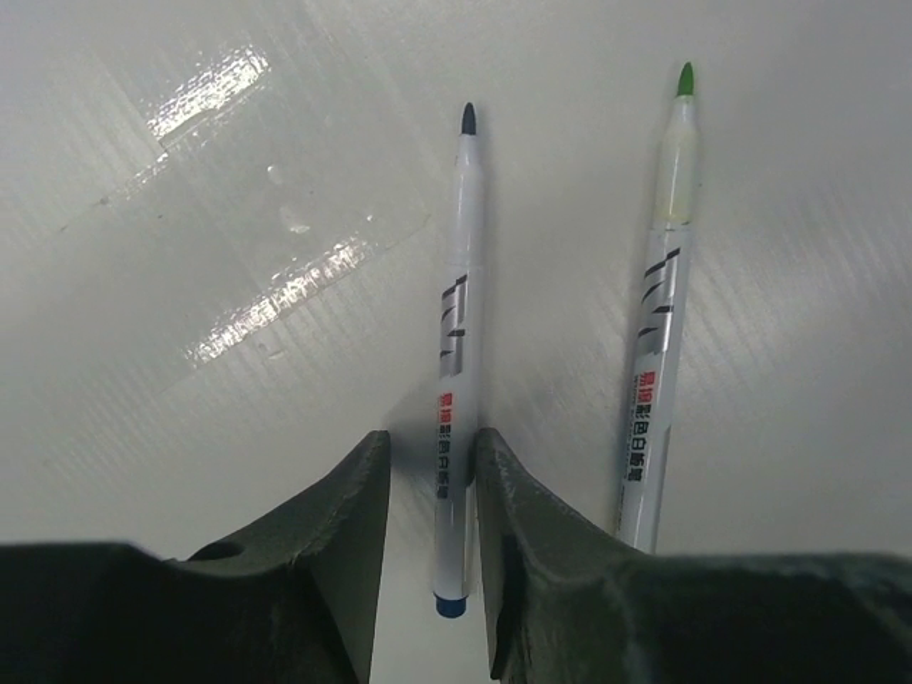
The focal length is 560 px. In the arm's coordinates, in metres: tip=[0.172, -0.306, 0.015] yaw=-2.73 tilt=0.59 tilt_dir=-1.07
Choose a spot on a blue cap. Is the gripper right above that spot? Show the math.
Blue cap: pixel (448, 609)
Going straight down, the gripper lands at: (432, 440)
Offset right in the picture: about 0.005 m
Offset up in the picture: about -0.046 m
Picture right, in the arm's axes = (cos(yaw), sin(yaw)) = (cos(-2.73), sin(-2.73)) = (-0.916, -0.400)
Picture up, in the arm's axes = (-sin(yaw), cos(yaw)) = (0.400, -0.916)
Move = offset right * picture right + offset up * picture up = 0.005 * (-0.916, -0.400) + (-0.046) * (0.400, -0.916) = (-0.023, 0.040) m
Goal = tip + move = (0.172, -0.306) + (-0.023, 0.040) = (0.149, -0.266) m
Distance to move = sqrt((-0.023)^2 + 0.040^2) = 0.046 m
Lined up (within 0.02 m)? 0.046 >= 0.02, so no
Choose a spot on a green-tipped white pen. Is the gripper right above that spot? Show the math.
Green-tipped white pen: pixel (660, 331)
Going straight down, the gripper lands at: (432, 440)
Offset right in the picture: about 0.056 m
Offset up in the picture: about 0.032 m
Picture right, in the arm's axes = (cos(yaw), sin(yaw)) = (cos(-2.73), sin(-2.73)) = (-0.916, -0.400)
Picture up, in the arm's axes = (-sin(yaw), cos(yaw)) = (0.400, -0.916)
Move = offset right * picture right + offset up * picture up = 0.056 * (-0.916, -0.400) + 0.032 * (0.400, -0.916) = (-0.038, -0.052) m
Goal = tip + move = (0.172, -0.306) + (-0.038, -0.052) = (0.134, -0.358) m
Distance to move = sqrt((-0.038)^2 + (-0.052)^2) = 0.064 m
Lined up (within 0.02 m)? 0.064 >= 0.02, so no
